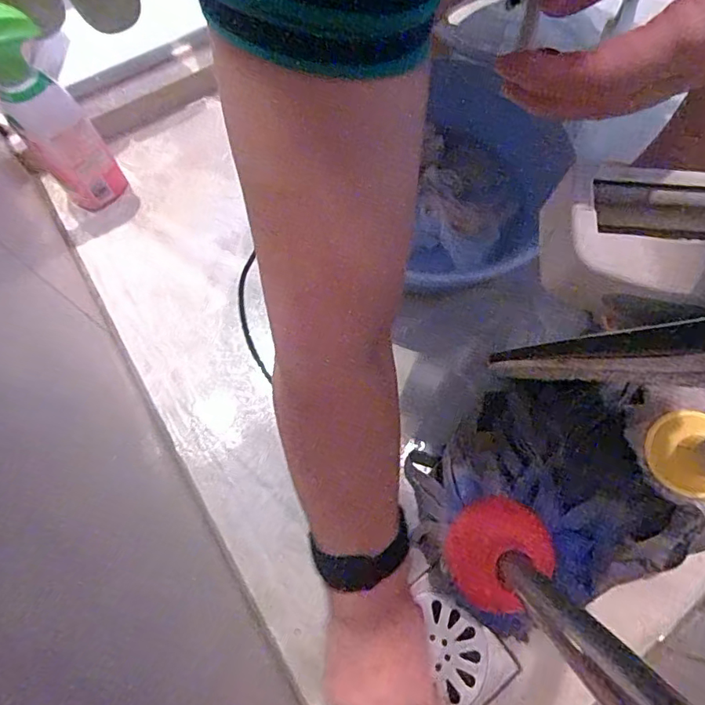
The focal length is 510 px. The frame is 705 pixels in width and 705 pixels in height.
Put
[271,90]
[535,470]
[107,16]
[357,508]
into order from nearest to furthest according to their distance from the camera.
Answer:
1. [271,90]
2. [357,508]
3. [535,470]
4. [107,16]

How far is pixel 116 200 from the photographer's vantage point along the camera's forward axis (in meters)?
0.601

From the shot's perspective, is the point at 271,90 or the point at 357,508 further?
the point at 357,508

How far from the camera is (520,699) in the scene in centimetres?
43.5

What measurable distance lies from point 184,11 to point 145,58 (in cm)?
25.0

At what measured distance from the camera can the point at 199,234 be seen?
590 millimetres

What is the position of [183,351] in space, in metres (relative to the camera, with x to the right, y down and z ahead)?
(-0.176, -0.004, 0.540)

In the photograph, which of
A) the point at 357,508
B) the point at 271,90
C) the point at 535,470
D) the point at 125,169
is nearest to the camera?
the point at 271,90

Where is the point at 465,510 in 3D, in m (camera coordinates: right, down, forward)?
(0.092, 0.124, 0.426)

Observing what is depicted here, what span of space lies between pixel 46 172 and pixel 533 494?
0.621 m

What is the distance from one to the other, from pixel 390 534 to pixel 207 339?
1.012 ft

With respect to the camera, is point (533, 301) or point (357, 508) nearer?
point (357, 508)

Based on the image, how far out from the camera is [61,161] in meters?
0.515

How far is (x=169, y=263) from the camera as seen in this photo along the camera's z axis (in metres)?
0.580

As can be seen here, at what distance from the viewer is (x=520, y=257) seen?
45.6 centimetres

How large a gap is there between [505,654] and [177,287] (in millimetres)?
469

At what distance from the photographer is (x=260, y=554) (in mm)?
475

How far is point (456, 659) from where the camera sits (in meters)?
0.444

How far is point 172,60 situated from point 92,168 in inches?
7.80

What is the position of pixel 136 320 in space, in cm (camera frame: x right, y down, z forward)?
(-23.2, -3.8, 55.1)

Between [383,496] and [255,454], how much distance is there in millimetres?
219

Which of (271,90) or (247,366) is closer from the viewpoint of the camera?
(271,90)

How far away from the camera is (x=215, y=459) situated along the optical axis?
500 millimetres
